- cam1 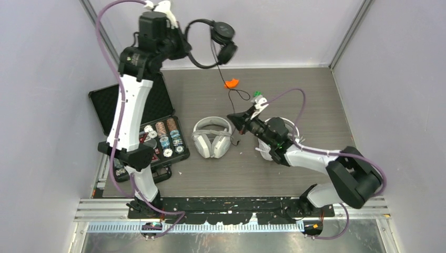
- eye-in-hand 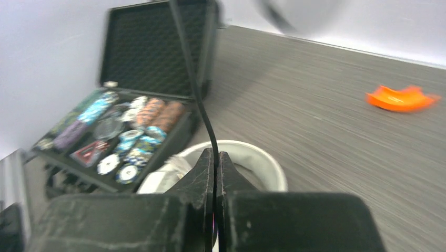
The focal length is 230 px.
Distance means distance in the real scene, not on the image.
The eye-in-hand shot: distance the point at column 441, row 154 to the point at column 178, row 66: 46.6 cm
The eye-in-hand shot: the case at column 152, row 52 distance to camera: 53.8 cm
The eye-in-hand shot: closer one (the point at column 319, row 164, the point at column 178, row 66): The point at column 319, row 164
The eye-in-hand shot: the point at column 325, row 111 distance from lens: 40.8 cm
